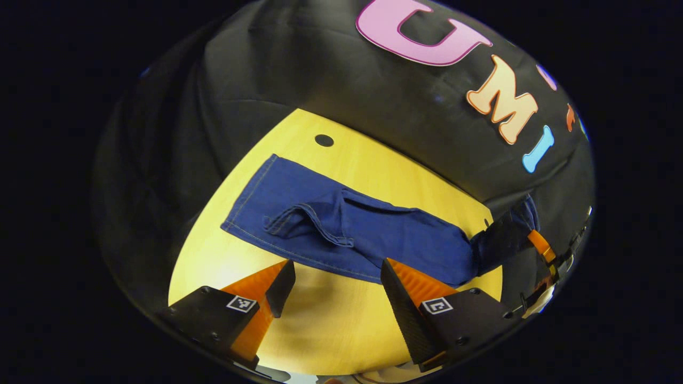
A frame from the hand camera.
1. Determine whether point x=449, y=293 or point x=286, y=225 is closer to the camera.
Point x=449, y=293, by the look of it.
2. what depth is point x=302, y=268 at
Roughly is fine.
It's roughly 228 mm from the lens.
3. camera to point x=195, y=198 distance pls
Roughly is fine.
It's 489 mm away.
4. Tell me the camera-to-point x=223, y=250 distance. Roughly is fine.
It's 191 mm away.
